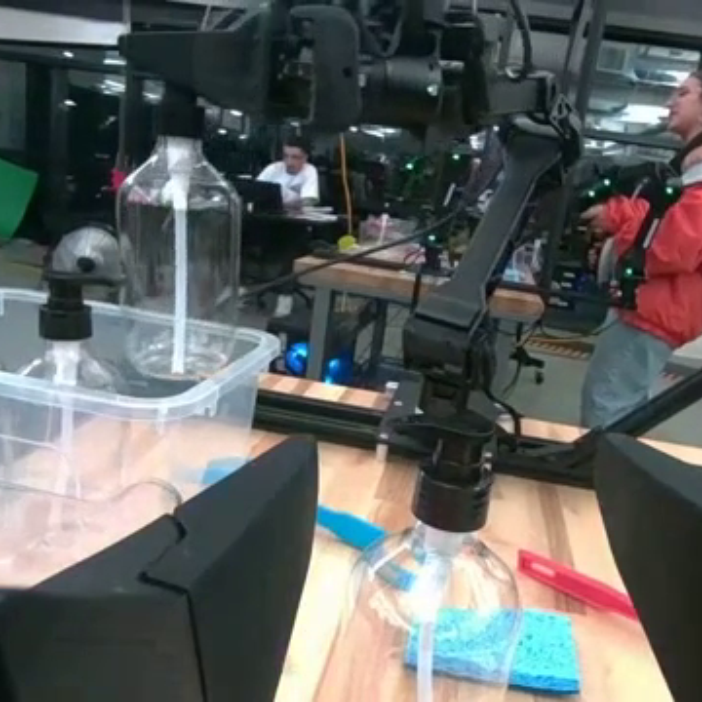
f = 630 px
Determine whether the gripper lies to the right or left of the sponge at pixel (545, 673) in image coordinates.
left
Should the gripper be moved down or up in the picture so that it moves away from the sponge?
up
